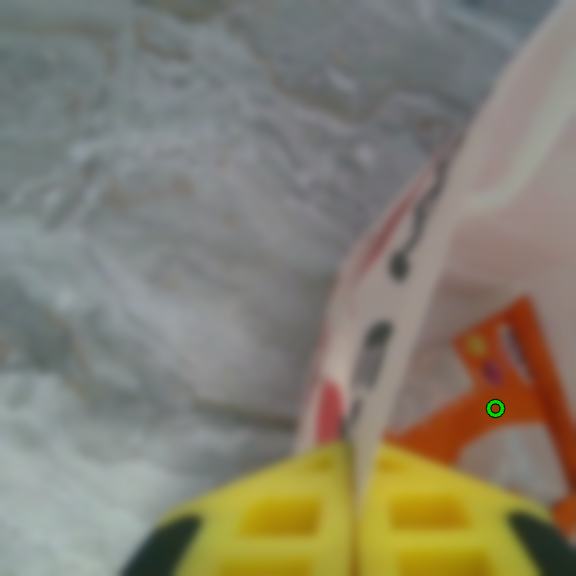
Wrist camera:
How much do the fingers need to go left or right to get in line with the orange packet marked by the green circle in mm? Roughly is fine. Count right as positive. +82
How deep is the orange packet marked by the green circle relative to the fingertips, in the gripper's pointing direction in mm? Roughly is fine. 141
